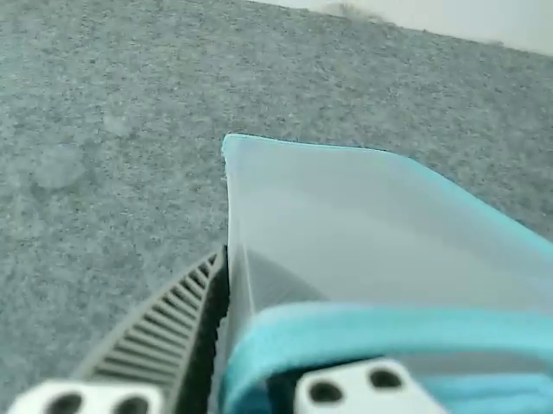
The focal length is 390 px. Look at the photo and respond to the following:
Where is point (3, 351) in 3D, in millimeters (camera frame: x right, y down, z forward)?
(-127, 66, 181)

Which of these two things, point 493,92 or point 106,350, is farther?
point 493,92

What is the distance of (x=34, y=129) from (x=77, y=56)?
0.072 metres

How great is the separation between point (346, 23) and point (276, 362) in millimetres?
330

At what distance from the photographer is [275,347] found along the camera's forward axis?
8.9 cm

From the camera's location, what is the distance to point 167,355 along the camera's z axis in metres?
0.086

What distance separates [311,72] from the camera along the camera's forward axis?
306 millimetres

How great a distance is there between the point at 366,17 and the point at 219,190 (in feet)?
0.726

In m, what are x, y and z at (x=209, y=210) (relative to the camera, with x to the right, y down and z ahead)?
(-0.039, 0.000, 0.231)

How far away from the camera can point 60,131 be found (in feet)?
0.818

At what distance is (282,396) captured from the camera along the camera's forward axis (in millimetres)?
85

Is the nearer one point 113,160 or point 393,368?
point 393,368

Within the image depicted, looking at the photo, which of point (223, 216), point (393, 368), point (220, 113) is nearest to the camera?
point (393, 368)

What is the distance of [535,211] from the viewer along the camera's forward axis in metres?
0.258

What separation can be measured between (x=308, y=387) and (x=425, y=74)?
30.7 cm

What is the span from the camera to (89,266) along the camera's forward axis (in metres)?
0.207

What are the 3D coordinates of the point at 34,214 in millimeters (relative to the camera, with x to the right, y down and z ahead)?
(-134, 2, 218)

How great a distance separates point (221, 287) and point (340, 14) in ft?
0.998

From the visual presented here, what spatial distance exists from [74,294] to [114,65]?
172mm

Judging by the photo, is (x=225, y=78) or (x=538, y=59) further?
(x=538, y=59)

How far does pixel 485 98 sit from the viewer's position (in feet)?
1.022

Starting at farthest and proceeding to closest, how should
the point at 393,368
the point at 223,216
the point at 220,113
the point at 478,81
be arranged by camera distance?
1. the point at 478,81
2. the point at 220,113
3. the point at 223,216
4. the point at 393,368

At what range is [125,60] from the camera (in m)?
0.289
